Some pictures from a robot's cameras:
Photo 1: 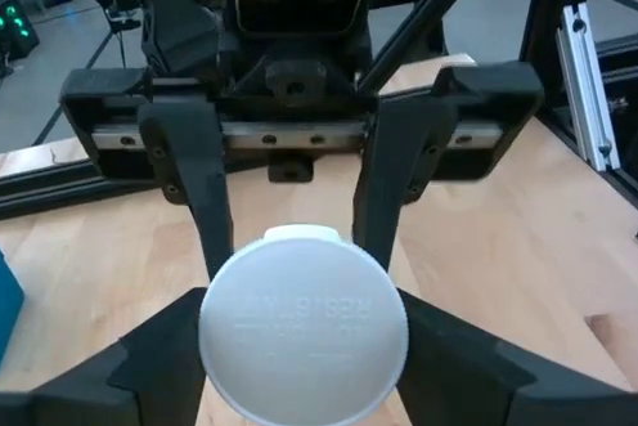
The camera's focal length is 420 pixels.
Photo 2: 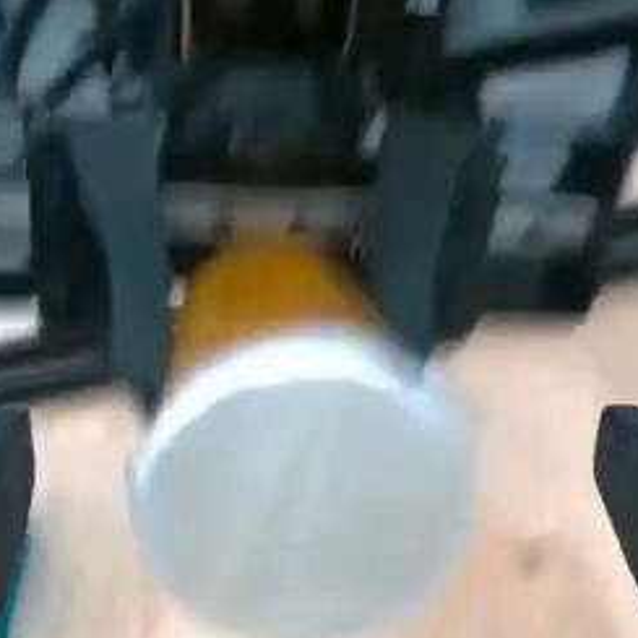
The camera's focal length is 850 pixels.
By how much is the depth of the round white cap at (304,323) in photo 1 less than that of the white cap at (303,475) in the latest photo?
0.022m.
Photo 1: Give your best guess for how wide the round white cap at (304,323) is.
0.043m.
